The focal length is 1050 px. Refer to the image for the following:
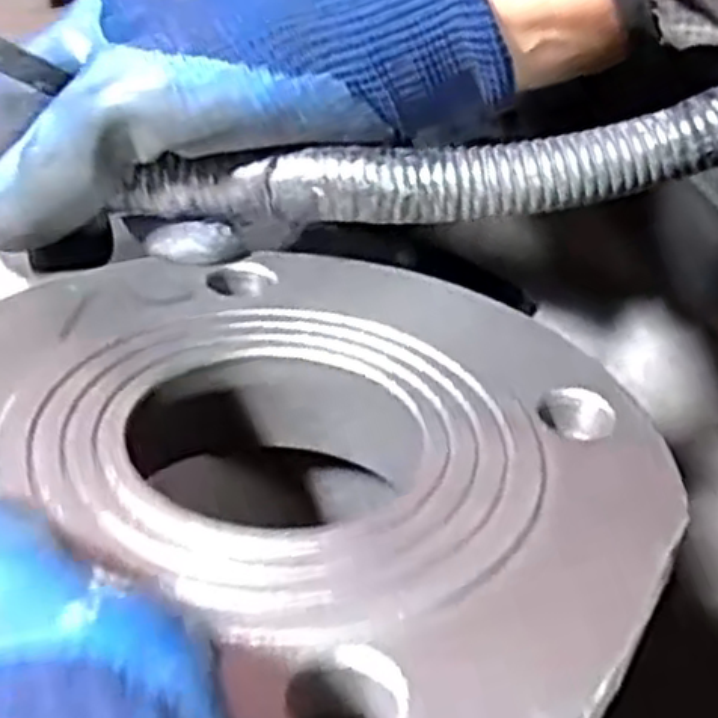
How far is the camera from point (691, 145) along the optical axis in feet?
0.905

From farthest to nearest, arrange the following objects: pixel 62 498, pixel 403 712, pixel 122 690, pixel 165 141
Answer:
pixel 165 141 → pixel 62 498 → pixel 403 712 → pixel 122 690

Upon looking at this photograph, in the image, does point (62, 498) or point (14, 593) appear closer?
point (14, 593)

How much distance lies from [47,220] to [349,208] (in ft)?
0.270

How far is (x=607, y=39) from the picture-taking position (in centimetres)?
29.2

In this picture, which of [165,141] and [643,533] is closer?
[643,533]

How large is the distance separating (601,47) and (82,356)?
0.168 m

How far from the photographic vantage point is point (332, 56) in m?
0.268

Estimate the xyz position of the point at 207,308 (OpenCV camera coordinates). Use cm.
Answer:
(-4.0, -1.4, 28.3)

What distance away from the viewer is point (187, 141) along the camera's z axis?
272mm

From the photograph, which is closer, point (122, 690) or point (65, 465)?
point (122, 690)

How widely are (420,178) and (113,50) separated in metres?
0.087

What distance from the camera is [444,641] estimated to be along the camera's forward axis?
0.193 meters

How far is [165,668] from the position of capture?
5.69 inches

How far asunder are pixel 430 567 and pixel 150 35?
0.154m

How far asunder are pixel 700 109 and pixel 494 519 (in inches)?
5.37

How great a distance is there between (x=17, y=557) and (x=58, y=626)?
1.7 centimetres

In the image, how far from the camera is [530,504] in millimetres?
224

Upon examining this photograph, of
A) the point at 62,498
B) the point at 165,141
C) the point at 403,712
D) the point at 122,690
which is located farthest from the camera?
the point at 165,141

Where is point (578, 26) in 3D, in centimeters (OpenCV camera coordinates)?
(6.3, -9.5, 28.6)

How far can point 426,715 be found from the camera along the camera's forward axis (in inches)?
7.06

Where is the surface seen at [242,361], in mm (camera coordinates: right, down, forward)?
(-29, 0, 266)

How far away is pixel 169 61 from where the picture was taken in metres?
0.262
